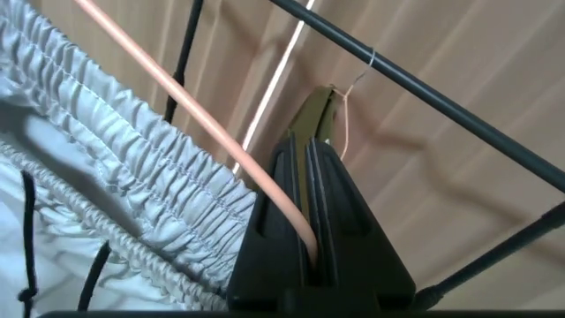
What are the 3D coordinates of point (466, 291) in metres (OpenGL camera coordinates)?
(0.476, -0.333, -0.726)

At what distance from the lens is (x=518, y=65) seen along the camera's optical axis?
494mm

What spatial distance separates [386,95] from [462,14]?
187 millimetres

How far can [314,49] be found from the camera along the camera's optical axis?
0.642m

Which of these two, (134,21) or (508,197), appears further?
(134,21)

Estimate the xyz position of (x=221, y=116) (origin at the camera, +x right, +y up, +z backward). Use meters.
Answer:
(-0.172, 0.130, -0.848)

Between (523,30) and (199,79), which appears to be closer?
(523,30)

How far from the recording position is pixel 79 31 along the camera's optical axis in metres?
1.004

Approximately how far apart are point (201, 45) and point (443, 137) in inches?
25.71

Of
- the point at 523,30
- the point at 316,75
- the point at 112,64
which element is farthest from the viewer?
the point at 112,64

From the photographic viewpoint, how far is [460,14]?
0.486 m

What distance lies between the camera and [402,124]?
0.618 metres

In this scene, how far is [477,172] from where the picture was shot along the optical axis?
59.0cm

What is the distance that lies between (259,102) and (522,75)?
547 millimetres

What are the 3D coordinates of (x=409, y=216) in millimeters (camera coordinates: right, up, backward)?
(319, -139, -707)

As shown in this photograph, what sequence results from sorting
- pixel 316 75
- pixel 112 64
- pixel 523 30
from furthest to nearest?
pixel 112 64 → pixel 316 75 → pixel 523 30

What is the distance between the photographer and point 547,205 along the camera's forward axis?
22.36 inches

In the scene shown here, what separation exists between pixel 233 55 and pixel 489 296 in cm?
88.1

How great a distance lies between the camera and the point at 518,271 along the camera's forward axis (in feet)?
2.134

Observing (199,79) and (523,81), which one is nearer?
(523,81)

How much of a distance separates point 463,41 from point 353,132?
27.2 centimetres

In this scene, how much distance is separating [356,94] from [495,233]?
438 mm

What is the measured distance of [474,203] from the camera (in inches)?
24.24
